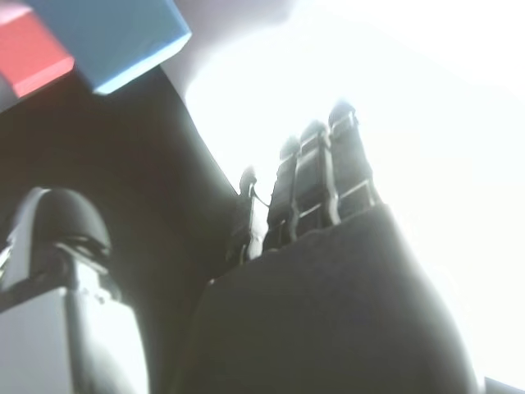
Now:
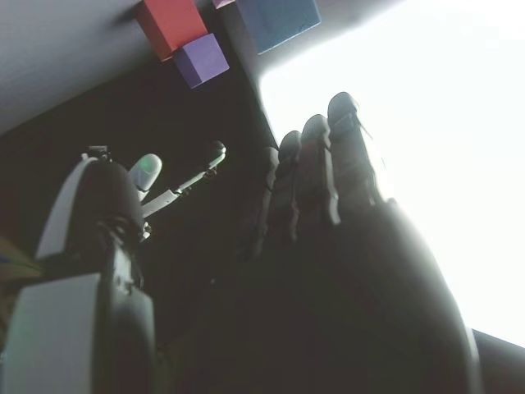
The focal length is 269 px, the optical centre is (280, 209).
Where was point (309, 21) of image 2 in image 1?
[169, 34]
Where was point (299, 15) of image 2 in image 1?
[148, 23]
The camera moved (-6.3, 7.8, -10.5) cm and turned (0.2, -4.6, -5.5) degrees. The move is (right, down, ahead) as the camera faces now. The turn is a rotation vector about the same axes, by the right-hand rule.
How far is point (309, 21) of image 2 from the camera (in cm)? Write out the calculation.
In image 1: (169, 34)
Lens distortion: small
Corrected for the turn = (169, 34) rotated by (-0.2, 4.6, 5.5) degrees = (210, 31)
Shift in x = 210 - 309 = -99 px
Pixels from centre = 210 - 280 = -70 px
Depth = (focal length · move right - pixels from centre · move ahead) / shift = (269 · (-6.3) - (-70) · (-10.5)) / (-99) = (-1694.7 - 735) / (-99) = -2429.7 / (-99) = 24.5 cm
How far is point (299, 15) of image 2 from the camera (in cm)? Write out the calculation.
In image 1: (148, 23)
Lens distortion: small
Corrected for the turn = (148, 23) rotated by (-0.2, 4.6, 5.5) degrees = (192, 20)
Shift in x = 192 - 299 = -107 px
Pixels from centre = 192 - 280 = -88 px
Depth = (focal length · move right - pixels from centre · move ahead) / shift = (269 · (-6.3) - (-88) · (-10.5)) / (-107) = (-1694.7 - 924) / (-107) = -2618.7 / (-107) = 24.5 cm
